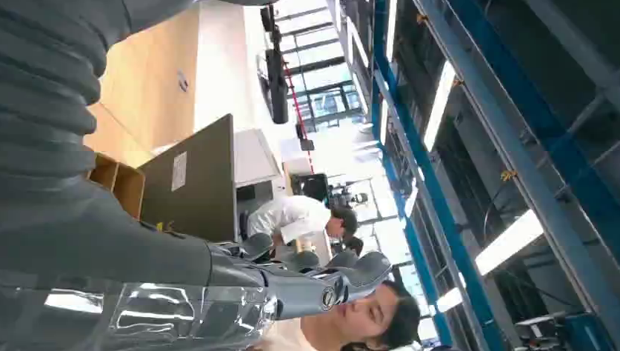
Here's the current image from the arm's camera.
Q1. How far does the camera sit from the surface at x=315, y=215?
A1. 2.30 metres

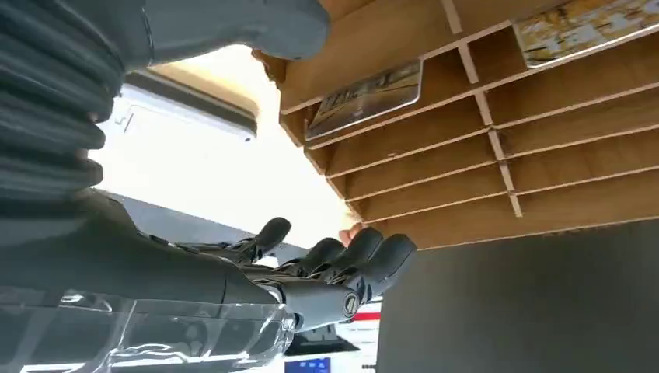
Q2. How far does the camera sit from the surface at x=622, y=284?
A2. 0.24 metres

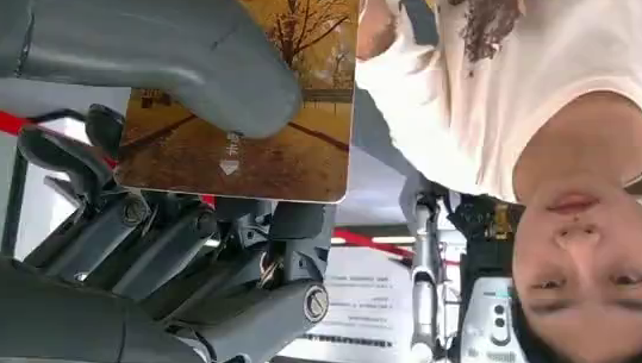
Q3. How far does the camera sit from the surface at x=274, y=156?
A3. 0.12 metres

